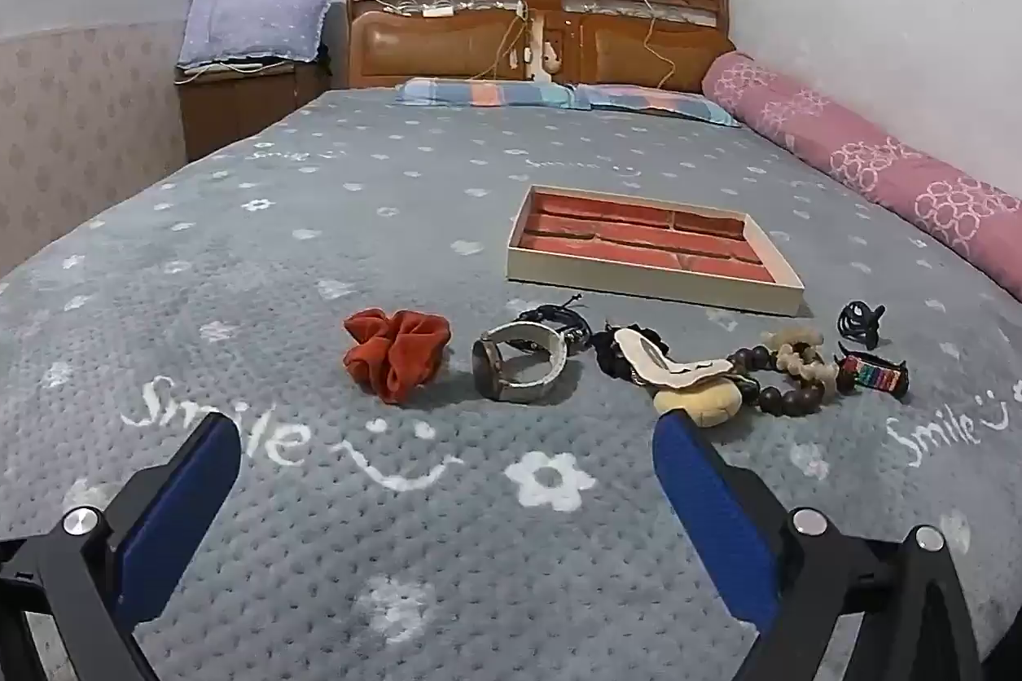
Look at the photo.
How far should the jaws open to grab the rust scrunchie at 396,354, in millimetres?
Looks like 65 millimetres.
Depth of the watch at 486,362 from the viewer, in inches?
I'd estimate 13.7 inches.
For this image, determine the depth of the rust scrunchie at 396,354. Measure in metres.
I'd say 0.331 metres.
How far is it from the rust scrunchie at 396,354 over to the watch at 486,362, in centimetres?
Somewhere around 6.4 centimetres.
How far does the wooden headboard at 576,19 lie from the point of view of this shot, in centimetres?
I'd say 195.9 centimetres.
